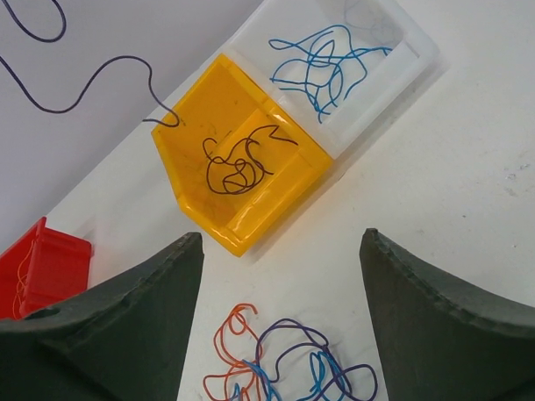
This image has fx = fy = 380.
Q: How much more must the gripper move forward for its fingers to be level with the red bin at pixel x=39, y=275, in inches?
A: 5.3 inches or so.
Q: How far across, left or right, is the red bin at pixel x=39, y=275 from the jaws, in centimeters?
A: Just about 30.2 centimeters to the left.
